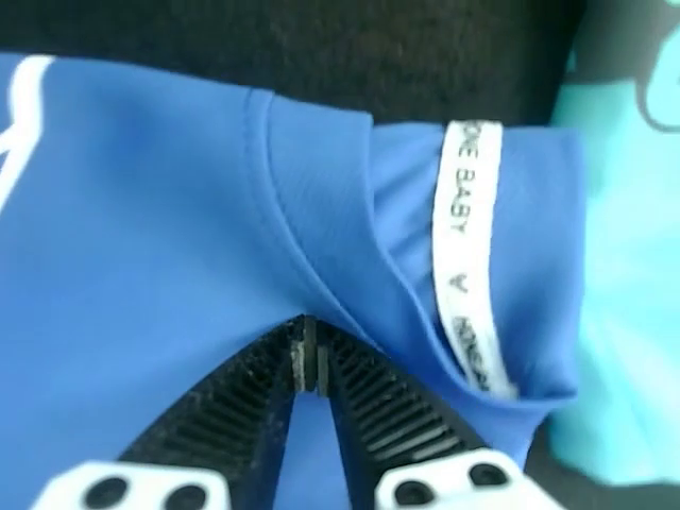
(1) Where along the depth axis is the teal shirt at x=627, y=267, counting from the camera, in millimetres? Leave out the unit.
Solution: 112
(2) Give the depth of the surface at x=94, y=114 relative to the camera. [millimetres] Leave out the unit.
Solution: 113
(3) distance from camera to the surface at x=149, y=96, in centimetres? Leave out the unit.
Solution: 11.2
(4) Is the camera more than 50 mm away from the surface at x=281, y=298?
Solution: yes
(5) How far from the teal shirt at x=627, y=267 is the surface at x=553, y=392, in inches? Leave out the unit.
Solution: 1.3
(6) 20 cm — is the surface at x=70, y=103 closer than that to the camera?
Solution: yes
